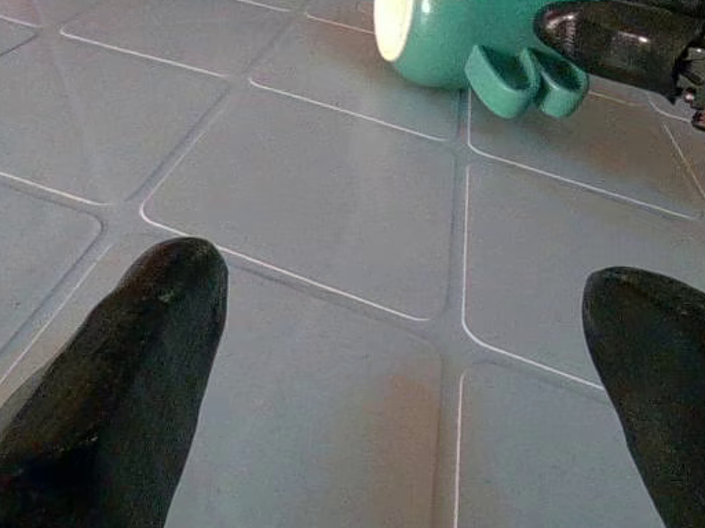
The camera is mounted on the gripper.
Operator: Distance between the spot at pixel (306,4) and the spot at pixel (412,354) please
Answer in cm. Round it. Tell me briefly.
Robot: About 28 cm, straight-line.
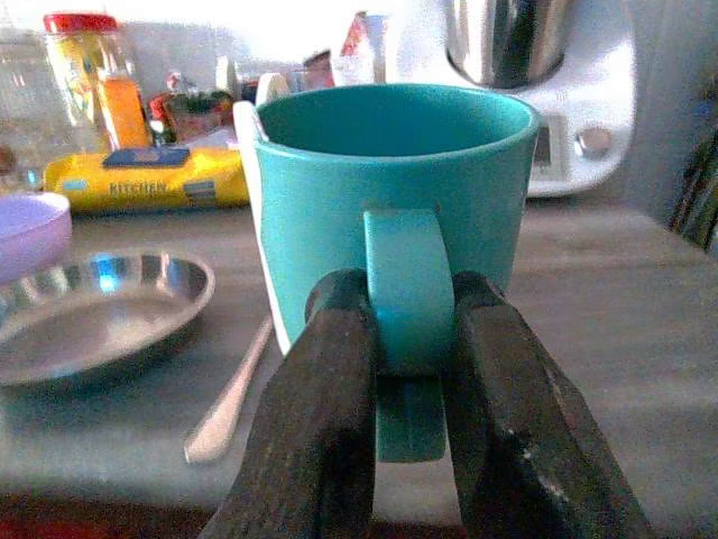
Operator: Distance between the spot at pixel (323,381) and the spot at pixel (135,58) please
Answer in cm. Round it. Tell me briefly.
Robot: About 91 cm, straight-line.
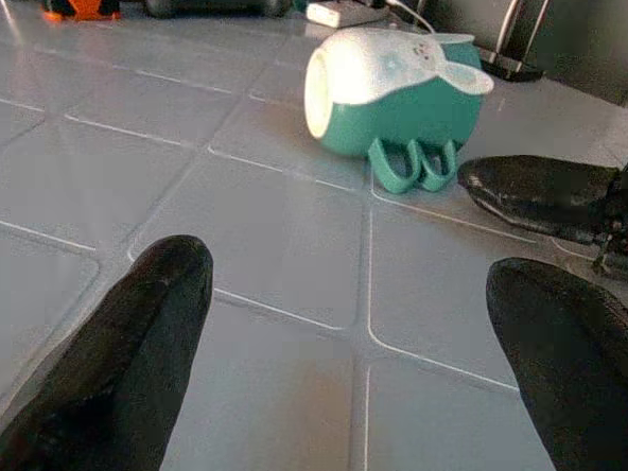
Operator: Distance between the mug located at (393,88) and the spot at pixel (290,388) please
Answer in cm. Round it. Tell me briefly.
Robot: About 17 cm, straight-line.
